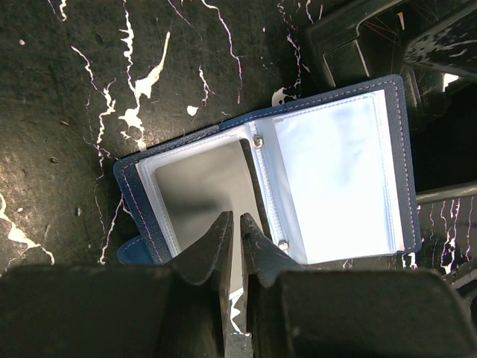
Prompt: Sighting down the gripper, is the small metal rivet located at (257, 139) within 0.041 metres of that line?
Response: yes

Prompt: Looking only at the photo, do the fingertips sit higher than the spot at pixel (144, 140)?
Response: no

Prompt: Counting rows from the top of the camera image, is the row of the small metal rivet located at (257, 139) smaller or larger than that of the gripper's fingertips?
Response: smaller

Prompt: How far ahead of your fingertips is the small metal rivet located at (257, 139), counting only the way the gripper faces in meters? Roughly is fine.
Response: about 0.04 metres

